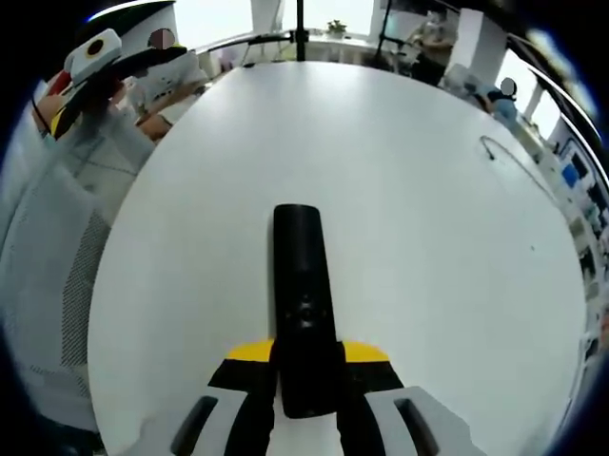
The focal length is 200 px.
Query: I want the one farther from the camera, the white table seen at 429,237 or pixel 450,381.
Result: The white table seen at 429,237
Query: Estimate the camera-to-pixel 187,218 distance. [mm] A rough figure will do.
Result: 165mm
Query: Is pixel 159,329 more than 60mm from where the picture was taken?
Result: Yes
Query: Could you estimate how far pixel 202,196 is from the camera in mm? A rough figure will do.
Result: 178mm
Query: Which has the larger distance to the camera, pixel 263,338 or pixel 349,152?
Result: Pixel 349,152
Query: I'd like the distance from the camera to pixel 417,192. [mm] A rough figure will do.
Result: 184mm
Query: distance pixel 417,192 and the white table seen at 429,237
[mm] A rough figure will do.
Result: 55mm
